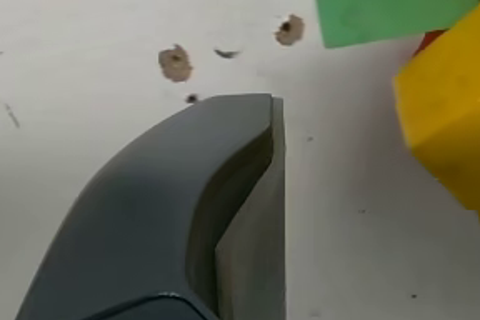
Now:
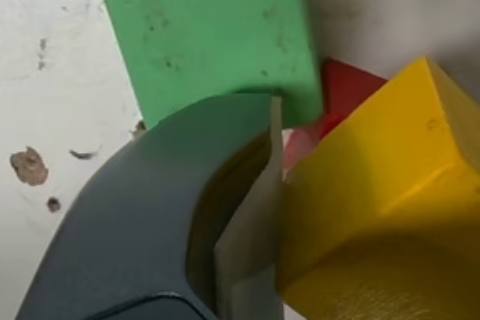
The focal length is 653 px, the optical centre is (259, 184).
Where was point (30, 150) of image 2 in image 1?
[178, 48]
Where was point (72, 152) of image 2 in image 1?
[216, 51]
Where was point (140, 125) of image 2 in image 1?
[284, 28]
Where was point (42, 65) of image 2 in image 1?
out of view
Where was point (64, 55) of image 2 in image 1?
out of view
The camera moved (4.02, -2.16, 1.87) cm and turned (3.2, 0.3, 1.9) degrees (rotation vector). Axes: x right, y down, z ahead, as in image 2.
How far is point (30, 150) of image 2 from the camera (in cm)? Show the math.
Same point in image 1: (178, 48)
Lens distortion: small
With the camera's turn undone = (178, 48) rotated by (-3.2, -0.3, -1.9) degrees = (172, 88)
Disparity in x = 172 - 30 = 142 px
Pixels from centre = 172 - 259 = -87 px
Depth = (focal length · move right - pixels from centre · move ahead) / disparity = (653 · 4.02 - (-87) · 1.87) / 142 = (2625.06 - (-162.69)) / 142 = 2787.75 / 142 = 19.6 cm
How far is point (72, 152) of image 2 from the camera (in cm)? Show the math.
Same point in image 1: (216, 51)
Lens distortion: small
With the camera's turn undone = (216, 51) rotated by (-3.2, -0.3, -1.9) degrees = (209, 90)
Disparity in x = 209 - 72 = 137 px
Pixels from centre = 209 - 259 = -50 px
Depth = (focal length · move right - pixels from centre · move ahead) / disparity = (653 · 4.02 - (-50) · 1.87) / 137 = (2625.06 - (-93.5)) / 137 = 2718.56 / 137 = 19.8 cm
